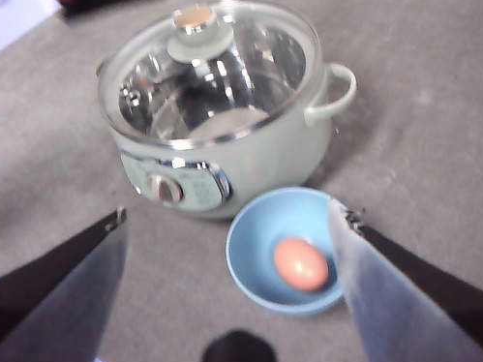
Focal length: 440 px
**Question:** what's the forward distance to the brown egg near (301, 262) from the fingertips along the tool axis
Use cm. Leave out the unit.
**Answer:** 20.8

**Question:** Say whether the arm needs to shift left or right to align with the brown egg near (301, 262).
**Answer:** right

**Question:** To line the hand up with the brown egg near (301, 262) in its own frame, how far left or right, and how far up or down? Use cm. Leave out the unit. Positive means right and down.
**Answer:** [6.2, 17.6]

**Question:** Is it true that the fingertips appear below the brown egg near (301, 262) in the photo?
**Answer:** no

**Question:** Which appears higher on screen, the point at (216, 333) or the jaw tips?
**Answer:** the jaw tips

